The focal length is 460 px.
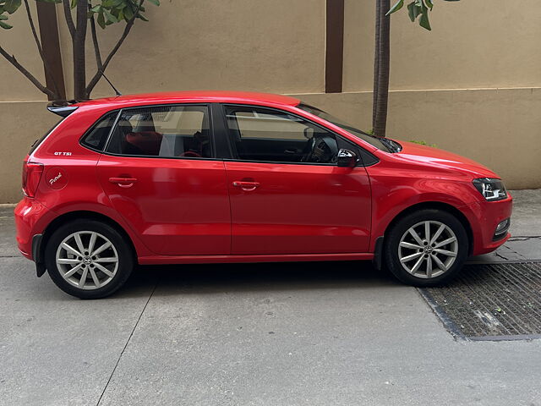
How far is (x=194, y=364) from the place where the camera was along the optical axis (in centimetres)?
318

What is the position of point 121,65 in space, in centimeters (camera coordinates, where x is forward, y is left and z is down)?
(727, 233, -215)

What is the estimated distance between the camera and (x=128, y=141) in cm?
409

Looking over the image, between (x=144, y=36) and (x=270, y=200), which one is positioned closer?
(x=270, y=200)

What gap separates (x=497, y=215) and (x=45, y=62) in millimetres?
6112

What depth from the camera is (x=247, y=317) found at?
382 centimetres

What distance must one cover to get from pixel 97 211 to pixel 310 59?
467cm

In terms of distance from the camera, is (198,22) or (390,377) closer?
(390,377)

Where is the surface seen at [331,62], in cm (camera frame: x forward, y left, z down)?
(738, -97, -224)

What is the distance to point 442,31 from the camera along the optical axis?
24.0ft

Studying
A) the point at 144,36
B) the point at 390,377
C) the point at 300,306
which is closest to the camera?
the point at 390,377

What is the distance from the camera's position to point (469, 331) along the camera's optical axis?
139 inches

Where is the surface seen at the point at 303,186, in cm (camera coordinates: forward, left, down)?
(403, -29, -14)

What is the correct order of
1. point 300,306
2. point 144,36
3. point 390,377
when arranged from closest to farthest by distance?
point 390,377 → point 300,306 → point 144,36

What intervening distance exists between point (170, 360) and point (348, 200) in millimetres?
1965

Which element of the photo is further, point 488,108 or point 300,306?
point 488,108

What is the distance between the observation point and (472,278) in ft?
14.7

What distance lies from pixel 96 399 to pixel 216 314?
1243 millimetres

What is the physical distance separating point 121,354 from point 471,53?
22.6 feet

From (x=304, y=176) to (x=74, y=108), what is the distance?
2.14 meters

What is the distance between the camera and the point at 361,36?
7.37 metres

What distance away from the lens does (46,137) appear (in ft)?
13.4

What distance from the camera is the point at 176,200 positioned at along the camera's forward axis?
4.00m
